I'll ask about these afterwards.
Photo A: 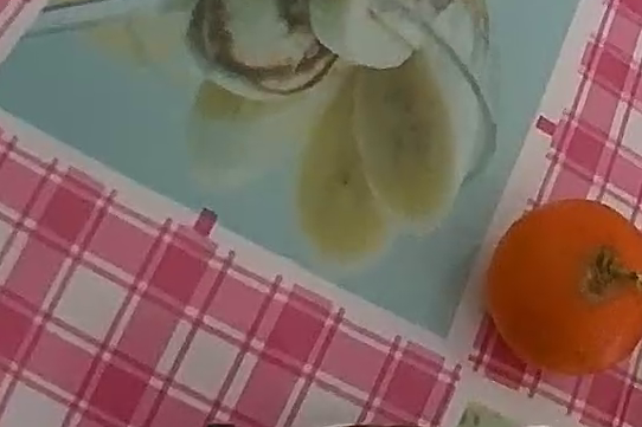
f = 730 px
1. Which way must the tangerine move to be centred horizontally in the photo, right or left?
left
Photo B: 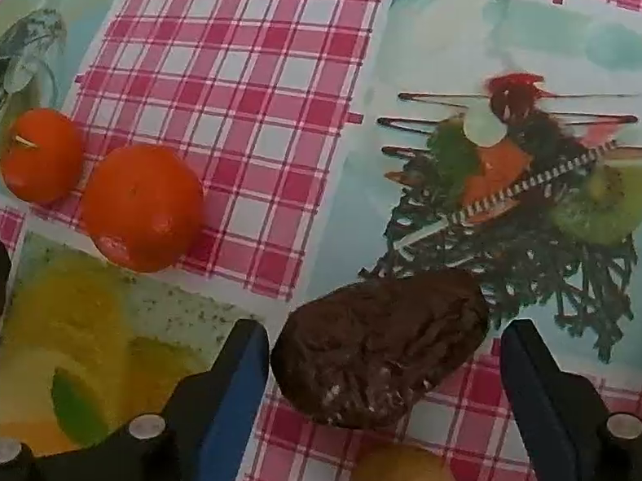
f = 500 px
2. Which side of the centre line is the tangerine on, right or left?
left
